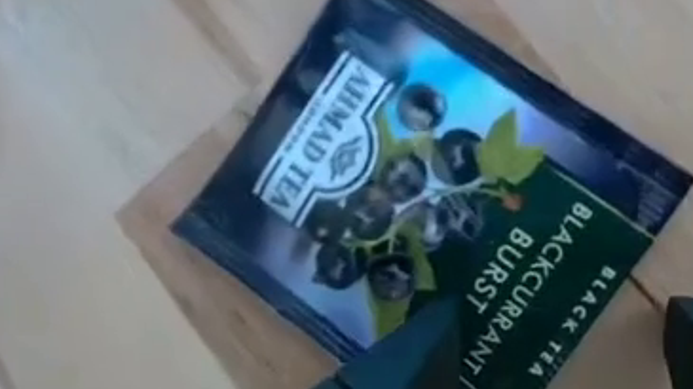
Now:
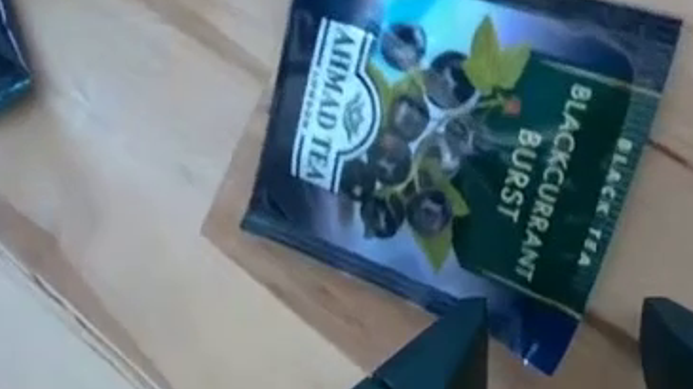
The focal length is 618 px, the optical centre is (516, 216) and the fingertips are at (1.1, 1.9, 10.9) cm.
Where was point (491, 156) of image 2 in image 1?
[477, 243]
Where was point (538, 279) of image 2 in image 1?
[484, 376]
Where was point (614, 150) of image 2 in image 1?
[596, 275]
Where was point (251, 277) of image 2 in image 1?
[160, 283]
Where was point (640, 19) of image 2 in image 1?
[658, 165]
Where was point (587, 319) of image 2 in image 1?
out of view
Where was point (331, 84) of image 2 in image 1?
[331, 118]
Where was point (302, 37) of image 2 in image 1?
[312, 59]
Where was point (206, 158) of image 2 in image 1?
[152, 140]
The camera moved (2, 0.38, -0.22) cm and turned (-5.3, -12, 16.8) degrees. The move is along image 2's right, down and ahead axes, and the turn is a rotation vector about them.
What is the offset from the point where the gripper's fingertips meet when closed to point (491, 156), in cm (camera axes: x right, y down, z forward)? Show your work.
Same point in image 1: (477, 243)
Lens distortion: small
With the camera's turn undone = (477, 243) rotated by (5.3, 12, -16.8) degrees = (607, 178)
Parallax in x = 607 - 491 = 116 px
Pixels from centre = 607 - 516 = 91 px
Depth = (focal length × move right - pixels from centre × move ahead) / parallax = (618 × 2 - 91 × (-0.22)) / 116 = (1236 - (-20.02)) / 116 = 1256.02 / 116 = 10.8 cm
Right of the camera = (x - centre x) × depth / focal length = (491 - 516) × 10.8 / 618 = -0.4 cm
Down from the camera = (y - centre y) × depth / focal length = (156 - 216) × 10.8 / 618 = -1.0 cm
From the fingertips = (right, down, depth) - fingertips = (-0.4, -1.0, 10.8) - (1.1, 1.9, 10.9) = (-1.5, -2.9, -0.1) cm
If I closed now, would that point be between the fingertips? no
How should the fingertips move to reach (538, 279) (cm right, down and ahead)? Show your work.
Same point in image 1: (484, 376)
Lens distortion: small
With the camera's turn undone = (484, 376) rotated by (5.3, 12, -16.8) degrees = (651, 303)
Parallax in x = 651 - 538 = 113 px
Pixels from centre = 651 - 516 = 135 px
Depth = (focal length × move right - pixels from centre × move ahead) / parallax = (618 × 2 - 135 × (-0.22)) / 113 = (1236 - (-29.7)) / 113 = 1265.7 / 113 = 11.2 cm
Right of the camera = (x - centre x) × depth / focal length = (538 - 516) × 11.2 / 618 = 0.4 cm
Down from the camera = (y - centre y) × depth / focal length = (279 - 216) × 11.2 / 618 = 1.1 cm
From the fingertips = (right, down, depth) - fingertips = (0.4, 1.1, 11.2) - (1.1, 1.9, 10.9) = (-0.7, -0.8, 0.3) cm
If I closed now, would that point be between the fingertips? maybe
